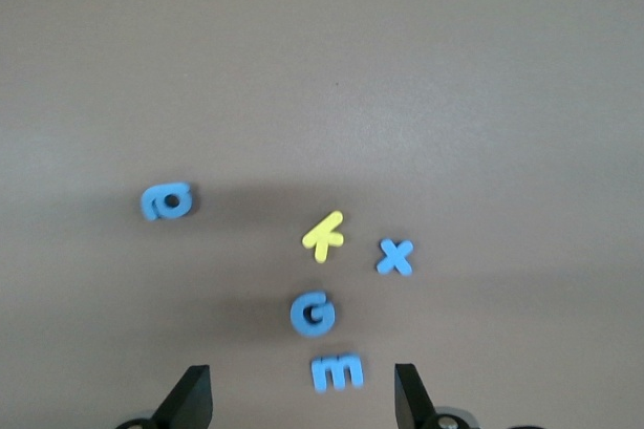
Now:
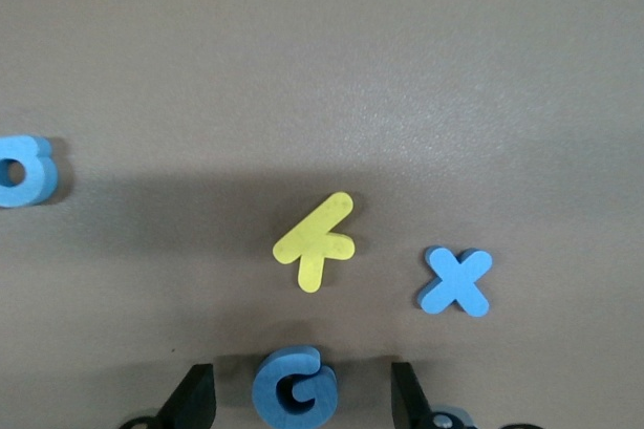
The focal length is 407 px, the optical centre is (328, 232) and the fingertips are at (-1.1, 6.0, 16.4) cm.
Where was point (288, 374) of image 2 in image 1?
[309, 304]
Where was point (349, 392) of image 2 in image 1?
[340, 314]
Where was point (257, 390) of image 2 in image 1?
[293, 313]
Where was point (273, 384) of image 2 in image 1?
[301, 310]
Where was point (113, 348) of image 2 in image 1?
[218, 290]
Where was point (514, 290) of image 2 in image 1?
[426, 262]
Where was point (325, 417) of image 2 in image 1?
[328, 328]
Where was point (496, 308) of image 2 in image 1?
[416, 271]
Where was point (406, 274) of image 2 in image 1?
[370, 253]
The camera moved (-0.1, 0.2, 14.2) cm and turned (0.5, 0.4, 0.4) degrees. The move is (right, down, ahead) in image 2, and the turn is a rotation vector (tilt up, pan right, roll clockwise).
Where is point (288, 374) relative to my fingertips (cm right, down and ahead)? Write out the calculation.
Match in image 1: (309, 304)
Lens distortion: small
With the camera's turn undone = (309, 304) rotated by (-0.5, -0.4, -0.4) degrees = (307, 308)
Shift in y = 308 - 374 = -66 px
Pixels from centre = 308 - 232 = 76 px
Depth = (focal length · move down - pixels from centre · move ahead) / shift = (407 · 0.2 - 76 · 14.2) / (-66) = (81.4 - 1079.2) / (-66) = -997.8 / (-66) = 15.1 cm
Right of the camera = (x - centre x) · depth / focal length = (288 - 328) · 15.1 / 407 = -1.5 cm
Down from the camera = (y - centre y) · depth / focal length = (374 - 232) · 15.1 / 407 = 5.3 cm
Offset = (right, down, depth) - fingertips = (-1.5, 5.3, 15.1) - (-1.1, 6.0, 16.4) = (-0.4, -0.7, -1.3) cm
Between the fingers? yes
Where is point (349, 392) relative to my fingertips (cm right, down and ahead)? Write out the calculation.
Match in image 1: (340, 314)
Lens distortion: small
With the camera's turn undone = (340, 314) rotated by (-0.5, -0.4, -0.4) degrees = (338, 318)
Shift in y = 318 - 392 = -74 px
Pixels from centre = 318 - 232 = 86 px
Depth = (focal length · move down - pixels from centre · move ahead) / shift = (407 · 0.2 - 86 · 14.2) / (-74) = (81.4 - 1221.2) / (-74) = -1139.8 / (-74) = 15.4 cm
Right of the camera = (x - centre x) · depth / focal length = (349 - 328) · 15.4 / 407 = 0.8 cm
Down from the camera = (y - centre y) · depth / focal length = (392 - 232) · 15.4 / 407 = 6.1 cm
Offset = (right, down, depth) - fingertips = (0.8, 6.1, 15.4) - (-1.1, 6.0, 16.4) = (1.9, 0.1, -1.0) cm
Between the fingers? yes
